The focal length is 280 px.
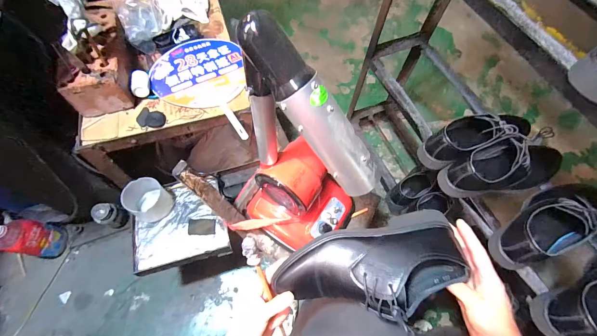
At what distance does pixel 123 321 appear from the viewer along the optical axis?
0.813 m

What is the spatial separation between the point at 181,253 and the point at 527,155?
2.559ft

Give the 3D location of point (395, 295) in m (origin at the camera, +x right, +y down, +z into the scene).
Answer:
(0.116, 0.153, 0.333)

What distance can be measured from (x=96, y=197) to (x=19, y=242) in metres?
0.199

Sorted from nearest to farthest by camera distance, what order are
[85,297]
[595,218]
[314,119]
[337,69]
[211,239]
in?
1. [314,119]
2. [595,218]
3. [211,239]
4. [85,297]
5. [337,69]

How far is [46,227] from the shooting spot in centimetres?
80.2

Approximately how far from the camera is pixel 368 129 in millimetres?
1149

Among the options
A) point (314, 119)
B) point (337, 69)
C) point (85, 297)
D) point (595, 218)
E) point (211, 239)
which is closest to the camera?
point (314, 119)

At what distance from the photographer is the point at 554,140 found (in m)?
1.226

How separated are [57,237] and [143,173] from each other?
30.2cm

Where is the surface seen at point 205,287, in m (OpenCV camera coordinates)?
(-0.291, 0.372, 0.865)

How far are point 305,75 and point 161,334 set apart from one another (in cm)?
87.7

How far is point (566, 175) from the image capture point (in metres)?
1.154

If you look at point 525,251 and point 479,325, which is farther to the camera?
point 525,251

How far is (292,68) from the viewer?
295 millimetres

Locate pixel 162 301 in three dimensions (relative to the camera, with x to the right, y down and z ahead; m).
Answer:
(-0.417, 0.406, 0.846)

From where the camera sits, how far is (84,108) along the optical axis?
0.556m

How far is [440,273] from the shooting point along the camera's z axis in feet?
1.289

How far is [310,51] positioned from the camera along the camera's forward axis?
1310 mm

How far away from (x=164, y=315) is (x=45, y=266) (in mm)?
395

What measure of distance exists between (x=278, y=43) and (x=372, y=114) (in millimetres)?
830

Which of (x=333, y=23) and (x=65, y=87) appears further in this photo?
(x=333, y=23)

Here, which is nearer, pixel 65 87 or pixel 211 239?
pixel 65 87
